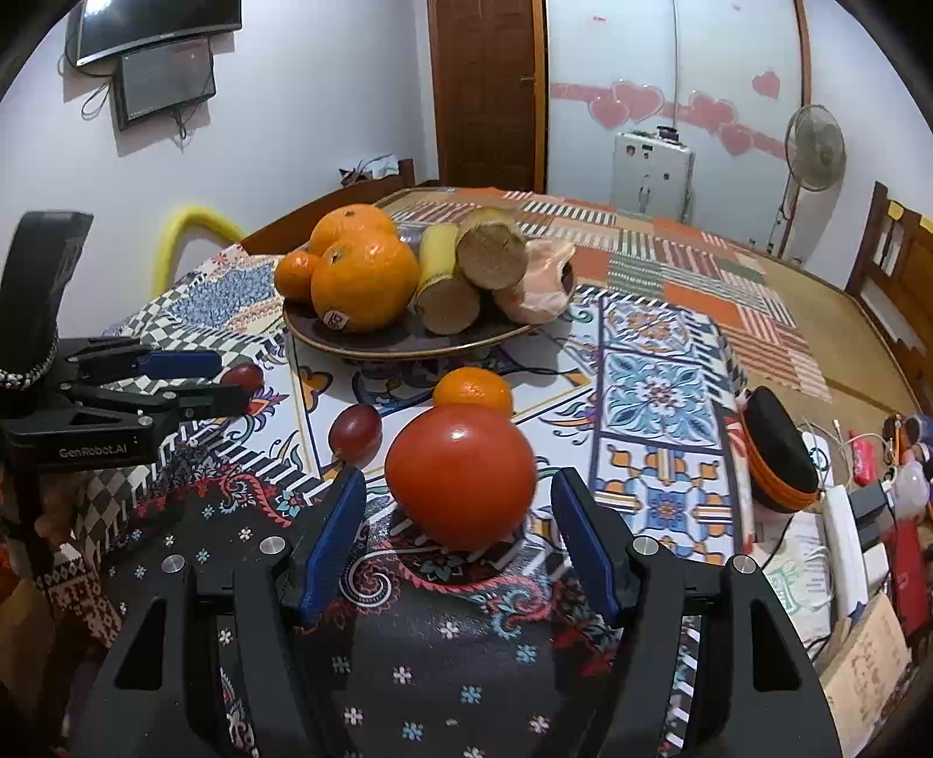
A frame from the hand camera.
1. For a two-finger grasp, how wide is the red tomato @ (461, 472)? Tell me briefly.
Something like 4.6 centimetres.
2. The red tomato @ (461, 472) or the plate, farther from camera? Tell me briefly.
The plate, by depth.
